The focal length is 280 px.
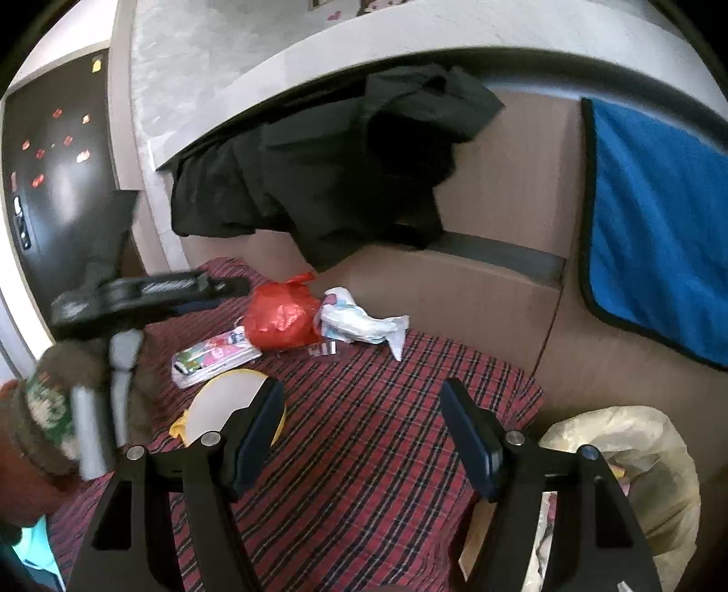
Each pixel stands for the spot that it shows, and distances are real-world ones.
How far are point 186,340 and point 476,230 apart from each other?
1.297ft

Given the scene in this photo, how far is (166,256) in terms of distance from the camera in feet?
2.333

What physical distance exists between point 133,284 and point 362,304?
10.51 inches

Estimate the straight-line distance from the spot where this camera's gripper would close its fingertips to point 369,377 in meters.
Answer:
0.146

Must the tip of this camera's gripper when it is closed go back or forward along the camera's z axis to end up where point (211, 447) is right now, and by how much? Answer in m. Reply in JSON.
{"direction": "back", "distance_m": 0.062}

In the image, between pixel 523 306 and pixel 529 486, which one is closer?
pixel 529 486

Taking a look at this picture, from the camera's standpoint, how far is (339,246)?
26.0cm

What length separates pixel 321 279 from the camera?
384mm

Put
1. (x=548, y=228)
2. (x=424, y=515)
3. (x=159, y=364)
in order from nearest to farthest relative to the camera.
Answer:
1. (x=424, y=515)
2. (x=548, y=228)
3. (x=159, y=364)

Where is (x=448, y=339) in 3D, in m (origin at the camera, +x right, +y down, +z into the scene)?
(0.095, 0.034, 0.296)

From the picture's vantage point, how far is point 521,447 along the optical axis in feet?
0.217

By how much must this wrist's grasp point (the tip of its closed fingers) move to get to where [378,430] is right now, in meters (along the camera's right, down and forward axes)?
(0.013, 0.066, 0.091)

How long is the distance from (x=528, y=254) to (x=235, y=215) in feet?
1.377

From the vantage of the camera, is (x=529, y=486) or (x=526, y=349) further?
(x=526, y=349)

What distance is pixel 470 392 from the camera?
0.775ft

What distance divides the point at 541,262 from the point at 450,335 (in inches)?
5.08

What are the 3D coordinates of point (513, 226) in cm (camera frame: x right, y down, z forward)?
(12.3, -6.6, 19.6)

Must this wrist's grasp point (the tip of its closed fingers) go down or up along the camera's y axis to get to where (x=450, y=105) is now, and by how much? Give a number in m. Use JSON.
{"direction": "up", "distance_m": 0.154}

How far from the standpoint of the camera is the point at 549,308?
20.6 centimetres

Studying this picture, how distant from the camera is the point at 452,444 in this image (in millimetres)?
197

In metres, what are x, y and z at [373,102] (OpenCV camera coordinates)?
(0.007, -0.132, 0.145)

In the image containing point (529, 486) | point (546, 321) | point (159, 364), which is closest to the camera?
point (529, 486)

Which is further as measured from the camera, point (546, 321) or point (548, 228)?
point (546, 321)

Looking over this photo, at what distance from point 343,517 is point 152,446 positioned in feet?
0.677

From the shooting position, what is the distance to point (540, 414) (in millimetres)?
255

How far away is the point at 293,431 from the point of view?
8.84 inches

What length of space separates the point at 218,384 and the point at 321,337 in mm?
119
